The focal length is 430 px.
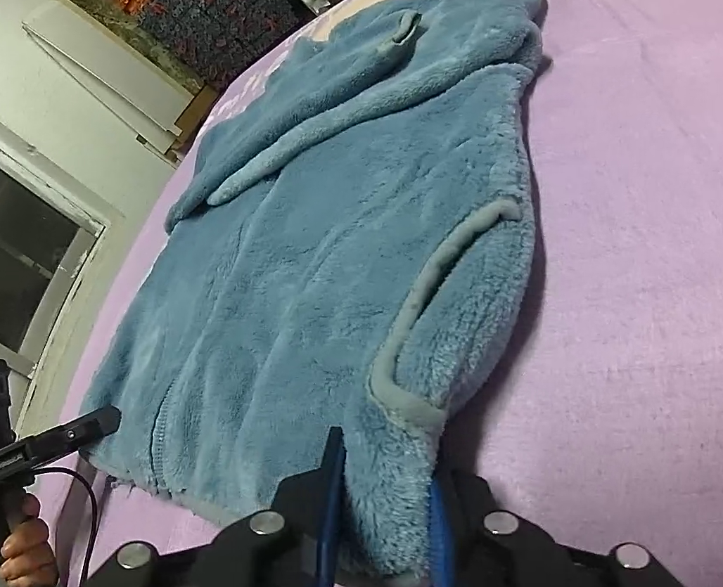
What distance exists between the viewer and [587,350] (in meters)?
0.105

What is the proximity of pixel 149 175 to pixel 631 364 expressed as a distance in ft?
5.390

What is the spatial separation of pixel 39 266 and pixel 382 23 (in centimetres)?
140.7

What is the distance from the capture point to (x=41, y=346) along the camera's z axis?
1.114 m

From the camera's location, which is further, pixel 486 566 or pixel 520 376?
pixel 520 376

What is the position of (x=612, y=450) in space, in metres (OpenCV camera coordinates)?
(0.060, 0.037, 0.086)

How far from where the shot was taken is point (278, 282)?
20.5 centimetres

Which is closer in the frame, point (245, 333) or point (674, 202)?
point (674, 202)

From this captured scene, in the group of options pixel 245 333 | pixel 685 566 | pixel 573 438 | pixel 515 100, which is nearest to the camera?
pixel 685 566

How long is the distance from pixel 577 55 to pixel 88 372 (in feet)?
1.802

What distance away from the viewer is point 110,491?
262 mm

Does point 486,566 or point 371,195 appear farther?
point 371,195

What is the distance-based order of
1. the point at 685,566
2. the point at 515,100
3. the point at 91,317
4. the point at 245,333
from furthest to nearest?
the point at 91,317 > the point at 245,333 > the point at 515,100 > the point at 685,566

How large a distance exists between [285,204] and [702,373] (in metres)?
0.219

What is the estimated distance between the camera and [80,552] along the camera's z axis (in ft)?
0.831

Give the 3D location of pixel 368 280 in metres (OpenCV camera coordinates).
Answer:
(0.002, -0.005, 0.156)

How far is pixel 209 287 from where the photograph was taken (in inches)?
10.28

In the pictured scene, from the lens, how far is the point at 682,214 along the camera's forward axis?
0.104m

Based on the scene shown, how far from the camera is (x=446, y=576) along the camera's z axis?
62 millimetres

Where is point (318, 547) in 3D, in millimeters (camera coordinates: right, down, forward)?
(-9, 48, 71)

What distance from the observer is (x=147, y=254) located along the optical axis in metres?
0.509

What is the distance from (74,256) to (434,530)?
157.0 cm

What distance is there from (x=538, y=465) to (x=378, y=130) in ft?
0.601
